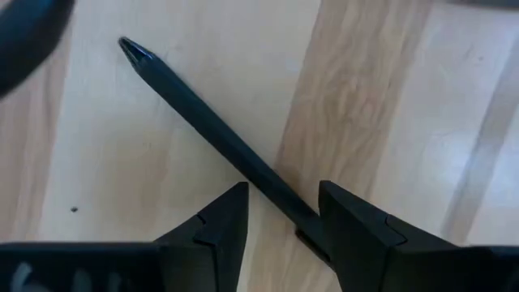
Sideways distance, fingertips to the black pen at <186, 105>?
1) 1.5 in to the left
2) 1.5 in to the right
1
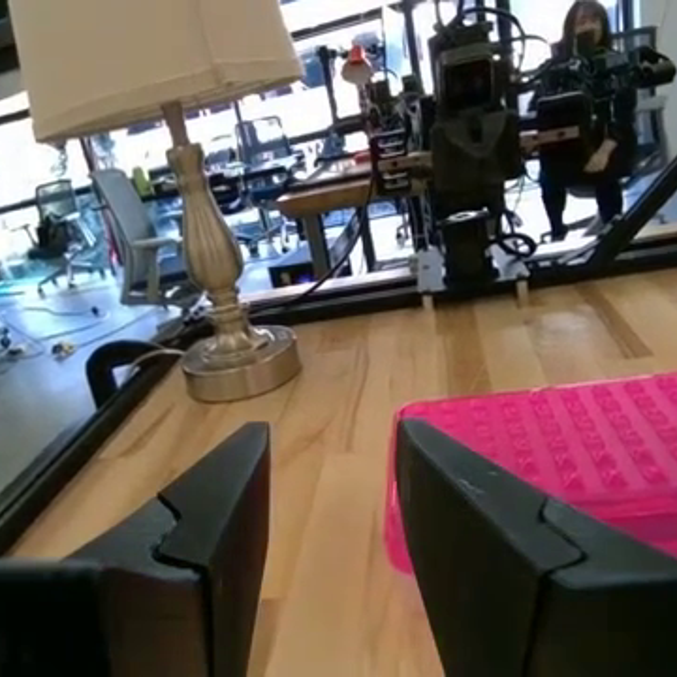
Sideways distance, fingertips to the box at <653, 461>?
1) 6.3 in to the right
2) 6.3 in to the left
1
